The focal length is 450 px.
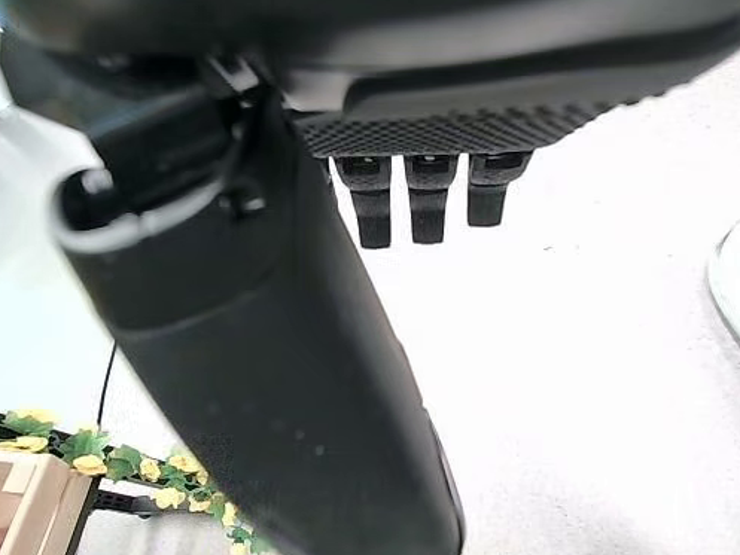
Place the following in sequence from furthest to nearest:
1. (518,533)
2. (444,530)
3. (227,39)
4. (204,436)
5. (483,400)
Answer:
(483,400) → (518,533) → (444,530) → (204,436) → (227,39)

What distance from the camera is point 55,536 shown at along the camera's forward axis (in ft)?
1.381

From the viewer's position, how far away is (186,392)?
0.066 metres

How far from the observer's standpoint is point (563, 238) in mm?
721

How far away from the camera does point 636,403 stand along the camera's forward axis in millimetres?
566

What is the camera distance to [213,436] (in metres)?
0.071

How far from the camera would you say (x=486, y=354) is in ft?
2.253

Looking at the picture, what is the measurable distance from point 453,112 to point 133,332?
2.11 inches

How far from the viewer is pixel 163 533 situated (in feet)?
2.620

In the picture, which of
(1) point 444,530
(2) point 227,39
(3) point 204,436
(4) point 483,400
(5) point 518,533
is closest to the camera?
(2) point 227,39

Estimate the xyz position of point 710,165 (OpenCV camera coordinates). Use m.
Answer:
(0.513, -0.169, 0.669)

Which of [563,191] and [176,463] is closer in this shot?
[176,463]

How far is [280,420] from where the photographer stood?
70 millimetres

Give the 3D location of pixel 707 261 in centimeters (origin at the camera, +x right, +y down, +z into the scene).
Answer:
(46.3, -2.3, 60.9)

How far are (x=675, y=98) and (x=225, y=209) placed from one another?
0.921m

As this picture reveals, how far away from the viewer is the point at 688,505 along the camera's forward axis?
0.495 m

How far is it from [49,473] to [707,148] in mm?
944

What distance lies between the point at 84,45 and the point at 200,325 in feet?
0.115

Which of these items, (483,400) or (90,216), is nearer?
(90,216)

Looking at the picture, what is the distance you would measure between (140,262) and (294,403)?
0.099ft

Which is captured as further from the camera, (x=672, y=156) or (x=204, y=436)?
(x=672, y=156)

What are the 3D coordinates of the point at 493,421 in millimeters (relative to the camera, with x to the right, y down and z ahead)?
(175, 205, 634)
